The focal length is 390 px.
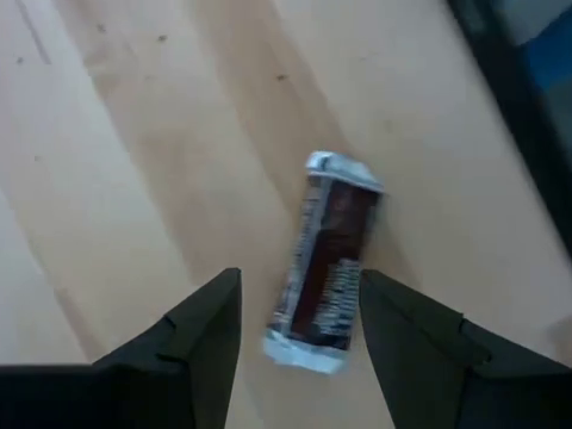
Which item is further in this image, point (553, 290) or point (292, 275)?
point (553, 290)

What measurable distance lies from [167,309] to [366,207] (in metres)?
0.083

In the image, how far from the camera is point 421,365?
0.073m

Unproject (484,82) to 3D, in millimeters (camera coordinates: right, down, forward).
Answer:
(82, -55, 165)

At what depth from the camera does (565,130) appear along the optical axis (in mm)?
169

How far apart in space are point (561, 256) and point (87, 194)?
0.192 metres

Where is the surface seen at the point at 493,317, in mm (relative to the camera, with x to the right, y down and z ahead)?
(85, 42, 160)

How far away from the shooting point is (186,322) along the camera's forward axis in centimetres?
7.1

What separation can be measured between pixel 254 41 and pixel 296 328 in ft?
0.363

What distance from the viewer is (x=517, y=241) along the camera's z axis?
0.163 meters

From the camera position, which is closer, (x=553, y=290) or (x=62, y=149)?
(x=62, y=149)

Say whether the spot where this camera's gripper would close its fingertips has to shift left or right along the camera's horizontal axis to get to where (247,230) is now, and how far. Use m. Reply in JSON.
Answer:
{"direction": "left", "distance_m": 0.019}

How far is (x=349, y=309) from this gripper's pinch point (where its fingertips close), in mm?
40

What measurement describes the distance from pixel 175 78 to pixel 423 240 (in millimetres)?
116

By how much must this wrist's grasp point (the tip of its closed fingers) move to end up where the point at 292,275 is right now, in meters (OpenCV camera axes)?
(-0.002, 0.003, 0.033)

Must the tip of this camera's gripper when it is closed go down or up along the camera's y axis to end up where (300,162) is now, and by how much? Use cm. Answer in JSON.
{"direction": "up", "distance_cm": 4.0}

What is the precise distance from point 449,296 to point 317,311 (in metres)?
0.058

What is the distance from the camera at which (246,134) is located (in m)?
0.149

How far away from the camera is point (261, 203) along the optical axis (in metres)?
0.148

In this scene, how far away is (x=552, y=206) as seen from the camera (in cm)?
16.6

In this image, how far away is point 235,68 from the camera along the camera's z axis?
14.9 cm

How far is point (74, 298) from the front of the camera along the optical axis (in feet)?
0.448

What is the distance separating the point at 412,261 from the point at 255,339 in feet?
0.227

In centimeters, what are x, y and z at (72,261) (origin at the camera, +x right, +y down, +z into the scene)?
(-7.9, 1.7, 13.7)

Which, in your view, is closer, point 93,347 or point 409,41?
point 93,347
